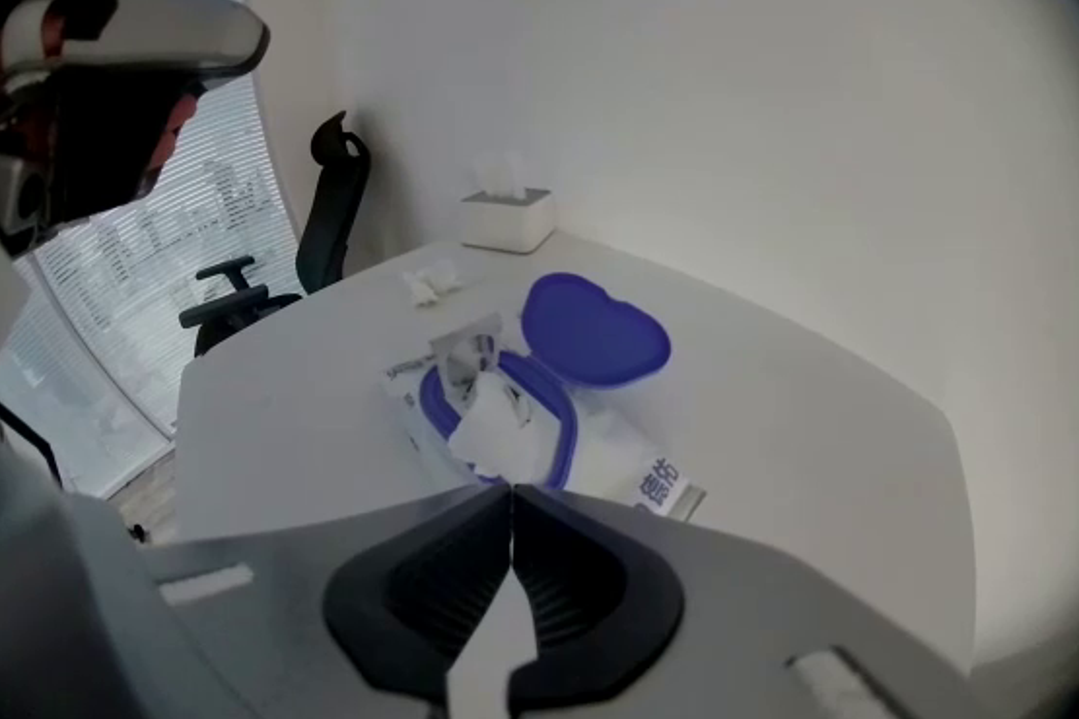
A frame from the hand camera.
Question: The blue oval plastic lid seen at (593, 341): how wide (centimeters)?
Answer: 9.5 centimeters

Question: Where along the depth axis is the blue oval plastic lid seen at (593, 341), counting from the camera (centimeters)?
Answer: 18.8 centimeters

